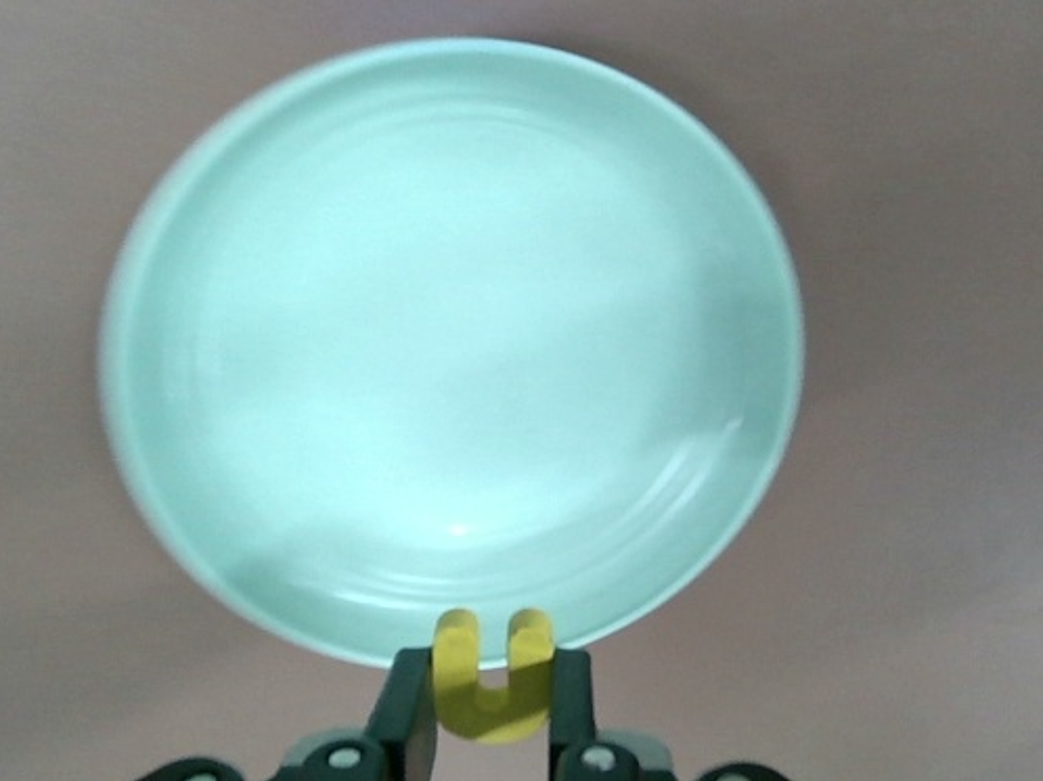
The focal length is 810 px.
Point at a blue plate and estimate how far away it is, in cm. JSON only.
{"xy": [453, 344], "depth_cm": 25.0}
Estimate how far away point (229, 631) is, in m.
0.286
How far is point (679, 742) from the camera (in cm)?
35.0
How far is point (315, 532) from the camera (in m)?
0.267
